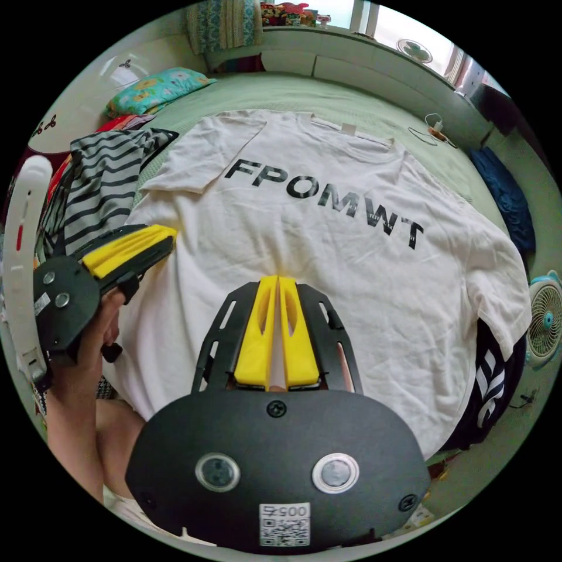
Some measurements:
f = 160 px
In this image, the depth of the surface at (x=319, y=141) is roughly 19 cm.
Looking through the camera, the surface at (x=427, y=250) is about 15 cm away.
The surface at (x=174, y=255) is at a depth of 15 cm.
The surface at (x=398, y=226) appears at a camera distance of 16 cm.
